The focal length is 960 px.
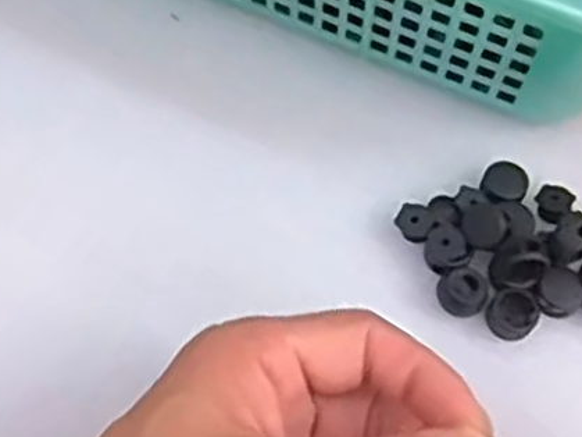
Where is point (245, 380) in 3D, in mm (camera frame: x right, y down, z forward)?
(-12, 43, 257)

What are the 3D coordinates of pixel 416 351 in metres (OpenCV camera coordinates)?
(0.035, 0.037, 0.273)

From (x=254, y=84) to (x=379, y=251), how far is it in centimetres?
9.0

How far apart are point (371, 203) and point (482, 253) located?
1.81 inches

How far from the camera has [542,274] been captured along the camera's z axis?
35.0 cm

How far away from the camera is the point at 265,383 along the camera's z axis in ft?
0.851

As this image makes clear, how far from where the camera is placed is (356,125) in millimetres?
391

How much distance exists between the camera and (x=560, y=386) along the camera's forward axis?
34.0 centimetres

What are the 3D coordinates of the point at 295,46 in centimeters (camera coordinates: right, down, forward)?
(0.2, -7.3, 40.3)

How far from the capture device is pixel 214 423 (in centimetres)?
24.8

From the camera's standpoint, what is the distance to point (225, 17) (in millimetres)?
406

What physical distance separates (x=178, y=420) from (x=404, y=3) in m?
0.177

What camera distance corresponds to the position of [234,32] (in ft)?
1.323

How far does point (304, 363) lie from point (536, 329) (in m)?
0.117

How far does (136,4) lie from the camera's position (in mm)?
404

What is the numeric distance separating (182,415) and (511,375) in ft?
0.454

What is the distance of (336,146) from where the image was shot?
386 mm
